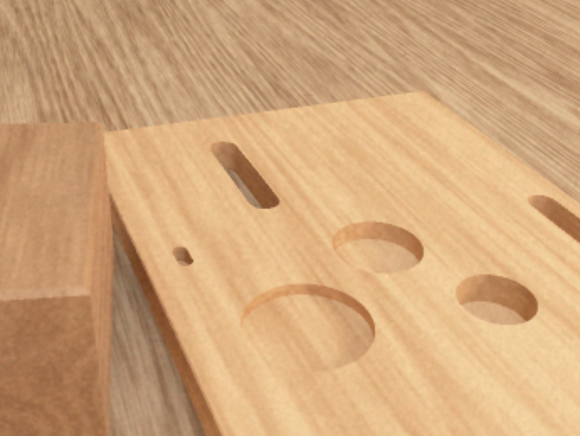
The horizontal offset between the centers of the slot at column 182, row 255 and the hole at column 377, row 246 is 61 mm.
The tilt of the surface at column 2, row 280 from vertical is 90 degrees.
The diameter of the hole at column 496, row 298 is 24 mm.
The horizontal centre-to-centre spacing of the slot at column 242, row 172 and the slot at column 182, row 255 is 56 mm.
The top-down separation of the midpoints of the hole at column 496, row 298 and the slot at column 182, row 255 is 94 mm.
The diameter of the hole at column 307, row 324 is 37 mm.
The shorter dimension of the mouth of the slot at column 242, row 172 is 11 mm.
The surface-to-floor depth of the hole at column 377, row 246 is 7 mm.
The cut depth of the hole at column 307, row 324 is 4 mm.
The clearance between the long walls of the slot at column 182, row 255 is 5 mm.
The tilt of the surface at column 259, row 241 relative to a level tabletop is 0 degrees.
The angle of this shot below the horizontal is 32 degrees.
